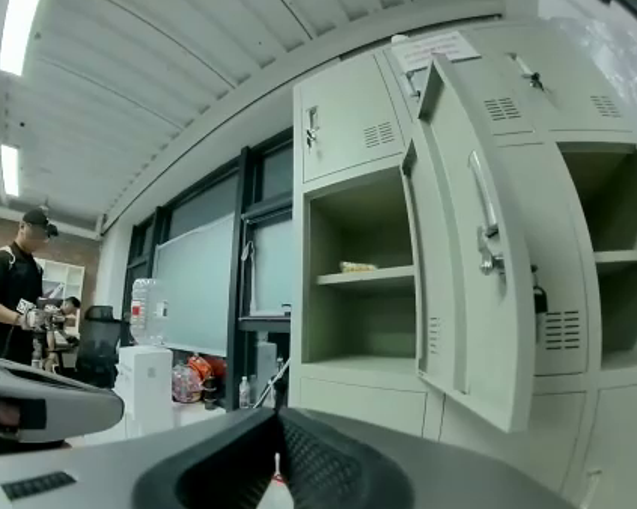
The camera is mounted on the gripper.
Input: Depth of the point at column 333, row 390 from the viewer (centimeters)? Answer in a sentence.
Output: The distance between the lens and the point at column 333, row 390 is 41.2 cm.
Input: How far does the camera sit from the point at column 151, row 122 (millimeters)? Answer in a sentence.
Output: The z-distance from the camera to the point at column 151, row 122 is 1747 mm.
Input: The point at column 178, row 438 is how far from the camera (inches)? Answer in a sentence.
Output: In this image, the depth of the point at column 178, row 438 is roughly 2.0 in.
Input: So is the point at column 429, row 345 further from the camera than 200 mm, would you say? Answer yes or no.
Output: Yes
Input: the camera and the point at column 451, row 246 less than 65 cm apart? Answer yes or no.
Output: Yes
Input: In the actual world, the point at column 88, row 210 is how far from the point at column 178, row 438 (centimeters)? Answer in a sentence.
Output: distance from the point at column 88, row 210 to the point at column 178, row 438 is roughly 482.9 cm
